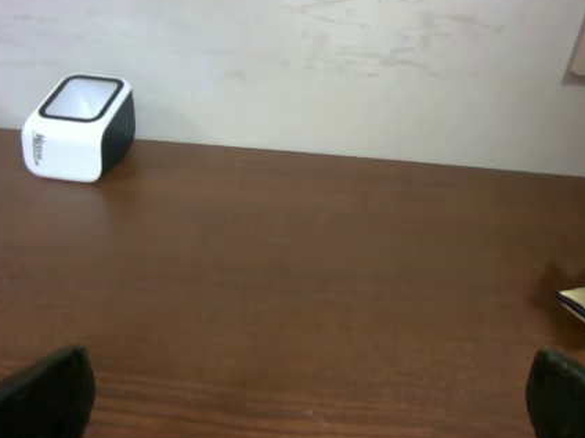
What is the depth value of the point at 227,227?
A: 934 millimeters B: 458 millimeters
=> B
What's nearer the camera in this picture, the point at 162,8 or the point at 24,402?
A: the point at 24,402 B: the point at 162,8
=> A
Does the gap between the lens and the point at 387,116 exceed 1000 millimeters?
A: Yes B: No
=> B
Estimate the true distance between the point at 90,60 and the point at 24,402.
A: 603 millimeters B: 1002 millimeters
=> A
How far is the point at 162,8 from the point at 490,163?
A: 487 millimeters B: 759 millimeters
=> A
I need to know: is the point at 556,278 over 1000 millimeters from the camera?
A: Yes B: No
=> B
Taking depth into account, what's the distance between the point at 227,227 and the point at 556,278?
A: 326 millimeters B: 478 millimeters
=> A
